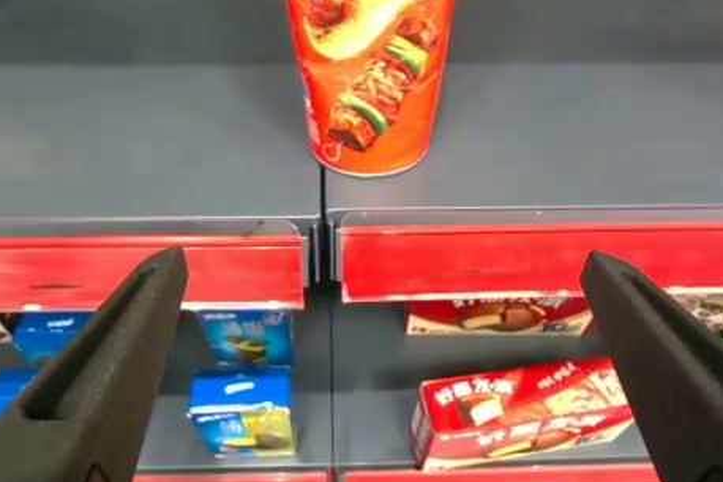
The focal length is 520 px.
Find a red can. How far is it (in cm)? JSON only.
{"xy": [370, 76], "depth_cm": 24.6}
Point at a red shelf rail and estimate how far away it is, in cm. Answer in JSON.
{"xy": [528, 259], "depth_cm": 27.0}
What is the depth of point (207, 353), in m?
0.611
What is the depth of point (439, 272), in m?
0.271
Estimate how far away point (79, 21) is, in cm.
37.3
